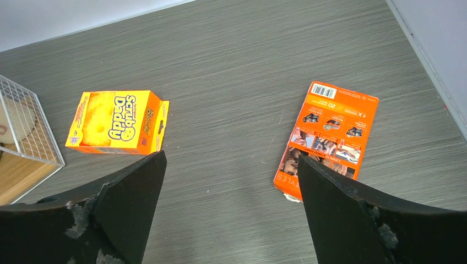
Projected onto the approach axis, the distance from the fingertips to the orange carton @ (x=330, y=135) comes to 13 centimeters.
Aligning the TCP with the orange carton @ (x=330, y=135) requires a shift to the right.
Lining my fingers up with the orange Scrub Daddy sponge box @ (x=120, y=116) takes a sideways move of 19 centimeters to the left.
